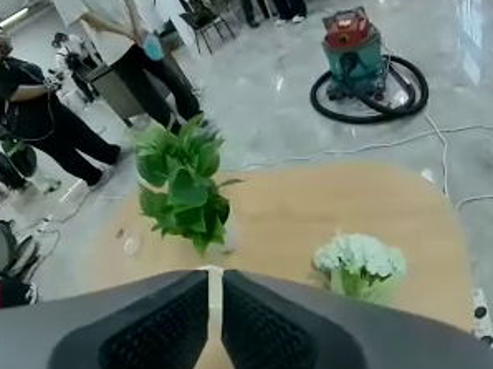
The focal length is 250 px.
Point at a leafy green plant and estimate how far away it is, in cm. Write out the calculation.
Pixel: (184, 215)
Opposite edges: (178, 135), (201, 252)
Span in the image = √((201 − 178)² + (252 − 135)²) = 119 px
Actual span ≈ 20.3 cm
Distance from the camera = focal length × actual span / span in the image = 250 × 20.3 / 119 = 42.6 cm
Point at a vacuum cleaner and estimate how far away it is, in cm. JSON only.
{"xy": [359, 68], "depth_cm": 117.1}
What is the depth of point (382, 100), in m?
1.18
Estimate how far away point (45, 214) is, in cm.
239.3
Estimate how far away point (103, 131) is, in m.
3.21
